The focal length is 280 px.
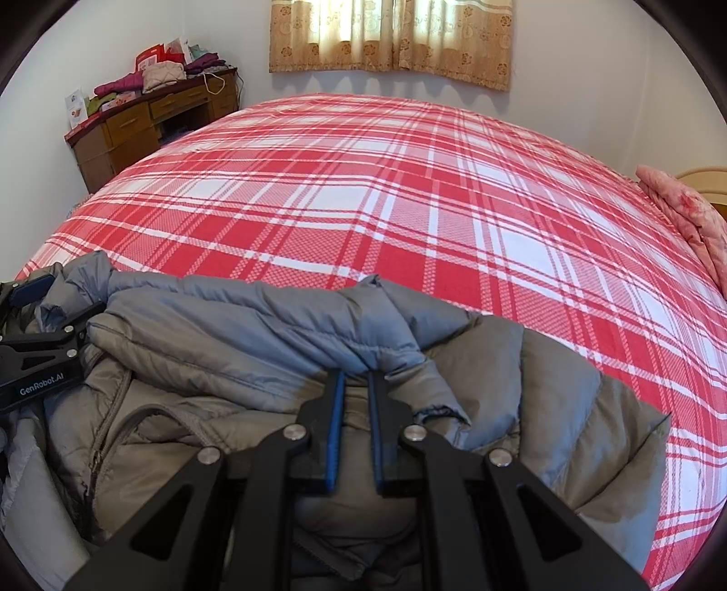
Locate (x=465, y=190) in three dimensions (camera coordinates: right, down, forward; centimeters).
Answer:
(11.0, -11.5, 24.5)

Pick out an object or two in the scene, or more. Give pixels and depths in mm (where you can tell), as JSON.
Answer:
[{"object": "desk", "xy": [150, 118]}, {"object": "pillow", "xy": [685, 218]}, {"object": "bed", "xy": [409, 191], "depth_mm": 234}, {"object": "curtain", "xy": [390, 36]}]

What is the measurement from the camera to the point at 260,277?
15.9 cm

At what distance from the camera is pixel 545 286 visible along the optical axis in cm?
16.0

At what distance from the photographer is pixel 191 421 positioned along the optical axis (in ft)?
0.280

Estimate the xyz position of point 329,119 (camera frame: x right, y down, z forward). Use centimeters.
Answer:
(-5.1, -36.5, 45.1)

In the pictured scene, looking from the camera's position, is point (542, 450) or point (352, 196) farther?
point (352, 196)

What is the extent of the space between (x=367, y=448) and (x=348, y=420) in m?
0.015

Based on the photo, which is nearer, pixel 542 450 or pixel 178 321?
pixel 542 450

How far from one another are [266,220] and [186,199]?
122 millimetres

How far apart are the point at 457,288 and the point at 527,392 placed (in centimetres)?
7.9

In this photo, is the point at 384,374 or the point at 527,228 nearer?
the point at 384,374

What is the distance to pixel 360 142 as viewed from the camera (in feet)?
1.100

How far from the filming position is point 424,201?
22.4 centimetres

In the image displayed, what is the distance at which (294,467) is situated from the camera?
6.4 cm

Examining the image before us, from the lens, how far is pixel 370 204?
21.5 cm

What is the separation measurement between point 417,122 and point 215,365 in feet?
1.818

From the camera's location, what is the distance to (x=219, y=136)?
1.357 feet
